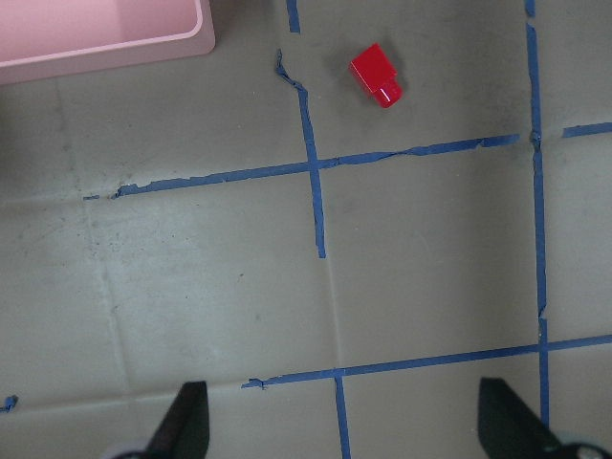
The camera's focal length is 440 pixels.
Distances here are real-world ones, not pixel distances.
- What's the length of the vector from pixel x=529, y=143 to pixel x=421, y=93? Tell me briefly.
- Measured point to point, pixel x=529, y=143 and pixel x=421, y=93 are 12.8cm apart.
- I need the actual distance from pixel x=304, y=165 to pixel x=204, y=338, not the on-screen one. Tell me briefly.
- Taking depth into account, pixel x=304, y=165 and pixel x=204, y=338 are 22.5cm apart.
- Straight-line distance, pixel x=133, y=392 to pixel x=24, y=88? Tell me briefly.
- The 3D distance between pixel x=133, y=392 and pixel x=24, y=88 comes to 35.2cm.
